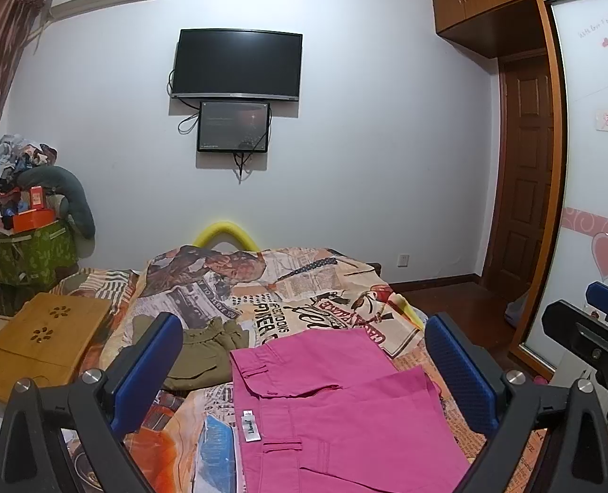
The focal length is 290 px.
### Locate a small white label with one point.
column 249, row 424

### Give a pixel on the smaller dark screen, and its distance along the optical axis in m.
column 234, row 127, 1.47 meters

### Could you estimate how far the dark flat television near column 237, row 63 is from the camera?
Around 1.36 meters.

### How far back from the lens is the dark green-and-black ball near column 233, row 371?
The camera can't see the dark green-and-black ball from here.

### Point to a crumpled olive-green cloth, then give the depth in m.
column 203, row 353, 0.55 meters

